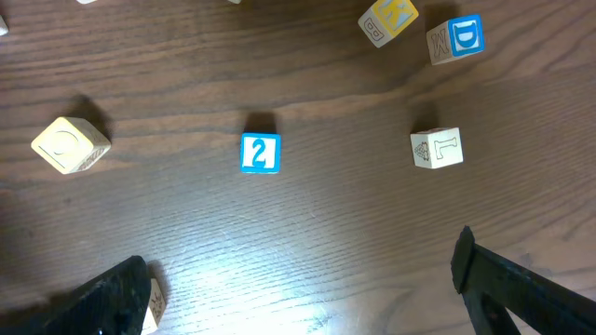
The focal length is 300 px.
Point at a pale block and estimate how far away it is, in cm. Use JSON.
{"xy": [71, 144], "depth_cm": 20.8}
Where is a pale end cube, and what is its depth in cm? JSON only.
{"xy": [155, 308], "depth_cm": 24.3}
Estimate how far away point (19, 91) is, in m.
0.23
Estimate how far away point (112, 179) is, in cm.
24.3
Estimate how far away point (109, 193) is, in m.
0.24
